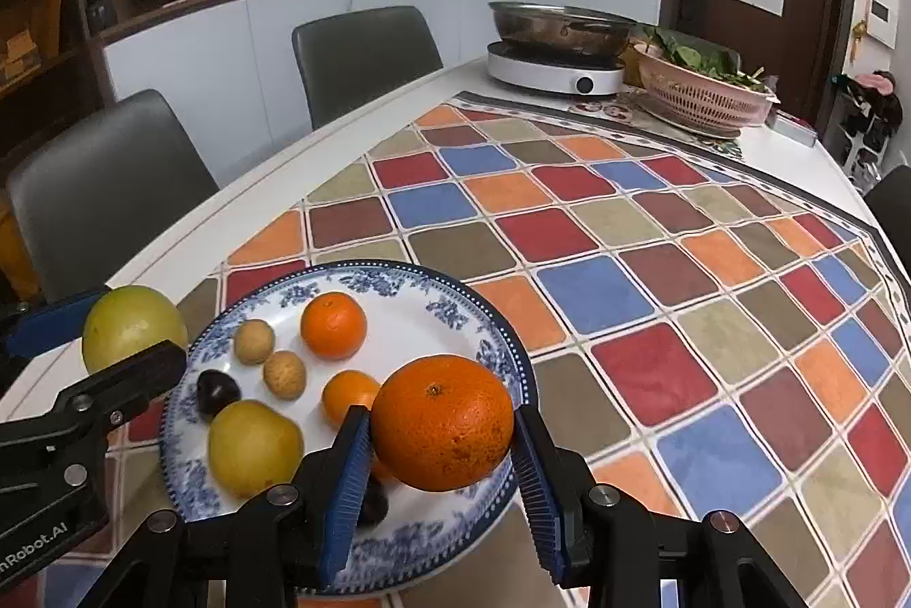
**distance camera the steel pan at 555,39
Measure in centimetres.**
53.2 cm

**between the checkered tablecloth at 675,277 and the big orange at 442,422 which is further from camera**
the checkered tablecloth

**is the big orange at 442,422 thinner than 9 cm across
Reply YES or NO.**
YES

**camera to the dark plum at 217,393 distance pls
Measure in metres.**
0.206 m

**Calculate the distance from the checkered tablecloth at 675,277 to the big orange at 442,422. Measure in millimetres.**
278 mm

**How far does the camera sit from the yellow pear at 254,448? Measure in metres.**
0.163 m

